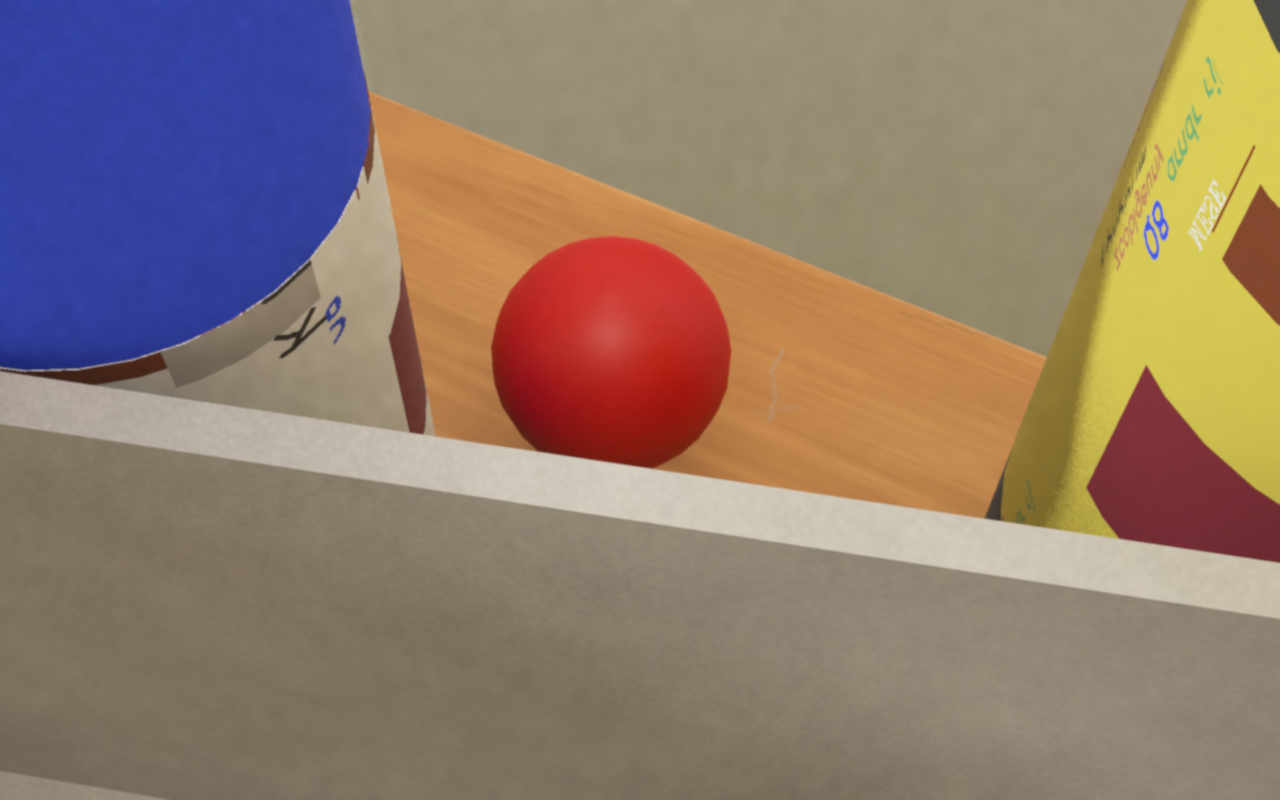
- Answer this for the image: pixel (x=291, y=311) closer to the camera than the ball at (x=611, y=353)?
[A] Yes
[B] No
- A
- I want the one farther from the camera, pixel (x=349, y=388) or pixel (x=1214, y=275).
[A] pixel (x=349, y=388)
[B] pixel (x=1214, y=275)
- A
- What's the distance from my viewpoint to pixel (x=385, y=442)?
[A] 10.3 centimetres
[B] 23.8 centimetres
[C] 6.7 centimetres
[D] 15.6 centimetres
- D
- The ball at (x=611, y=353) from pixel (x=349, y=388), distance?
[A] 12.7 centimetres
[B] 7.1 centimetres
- B
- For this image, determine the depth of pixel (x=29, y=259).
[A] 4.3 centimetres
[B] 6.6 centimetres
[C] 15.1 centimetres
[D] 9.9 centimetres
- C
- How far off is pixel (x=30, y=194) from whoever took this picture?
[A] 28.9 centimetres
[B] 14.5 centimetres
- B
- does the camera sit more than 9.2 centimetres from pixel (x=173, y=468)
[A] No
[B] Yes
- B
